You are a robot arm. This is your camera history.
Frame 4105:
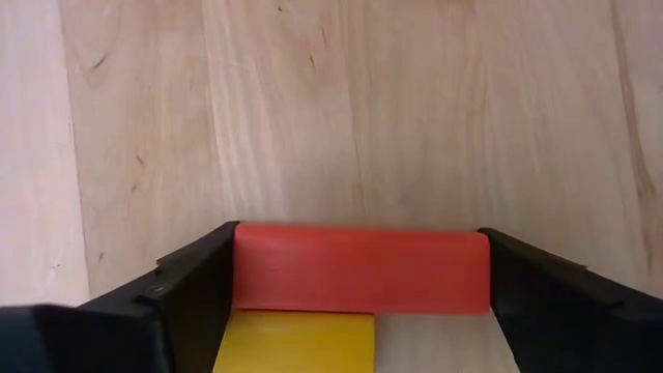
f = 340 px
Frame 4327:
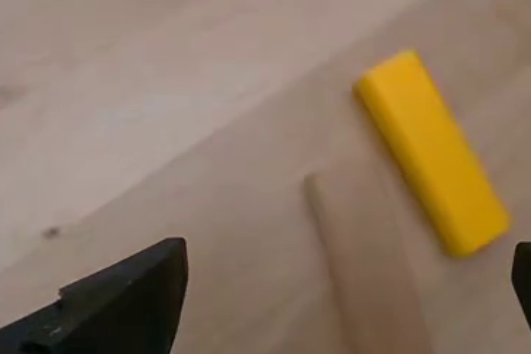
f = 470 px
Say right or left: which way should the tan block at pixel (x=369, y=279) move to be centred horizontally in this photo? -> Left
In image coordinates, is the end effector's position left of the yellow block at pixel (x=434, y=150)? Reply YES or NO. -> YES
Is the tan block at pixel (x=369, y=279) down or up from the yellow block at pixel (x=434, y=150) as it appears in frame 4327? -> Down
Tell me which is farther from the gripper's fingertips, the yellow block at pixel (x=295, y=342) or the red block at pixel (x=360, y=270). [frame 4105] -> The yellow block
